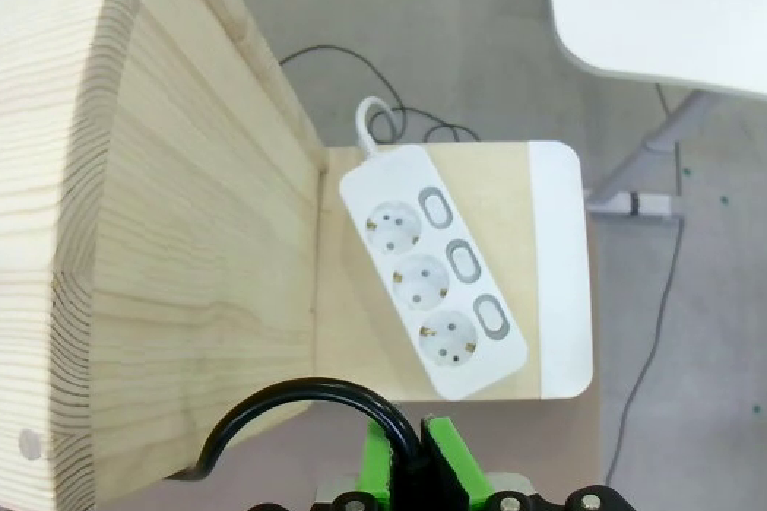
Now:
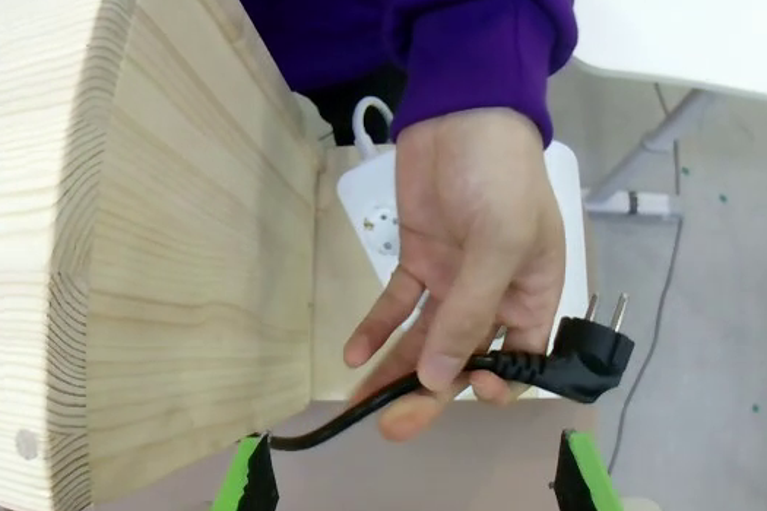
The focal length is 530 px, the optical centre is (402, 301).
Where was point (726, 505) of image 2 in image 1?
[726, 508]
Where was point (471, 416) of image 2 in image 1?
[477, 418]
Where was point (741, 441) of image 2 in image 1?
[742, 442]
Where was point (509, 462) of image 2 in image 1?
[510, 463]
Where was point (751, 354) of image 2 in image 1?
[752, 355]
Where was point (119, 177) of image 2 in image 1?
[122, 176]
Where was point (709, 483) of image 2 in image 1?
[710, 485]
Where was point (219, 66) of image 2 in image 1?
[223, 66]
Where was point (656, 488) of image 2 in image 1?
[657, 489]
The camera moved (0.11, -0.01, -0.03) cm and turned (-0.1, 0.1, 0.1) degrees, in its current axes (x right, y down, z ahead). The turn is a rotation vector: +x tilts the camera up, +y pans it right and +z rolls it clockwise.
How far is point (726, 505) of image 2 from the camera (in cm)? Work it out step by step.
In image 1: (726, 508)
Lens distortion: too large to triangulate
Depth ≈ 122.2 cm
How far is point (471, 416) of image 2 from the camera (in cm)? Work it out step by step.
In image 1: (477, 418)
Lens distortion: small
Without the rotation = (477, 418) rotated by (0.1, -0.1, -0.1) degrees = (476, 417)
Disparity in x = 476 − 471 = 5 px, too small to triangulate
Depth ≈ 43.0 cm
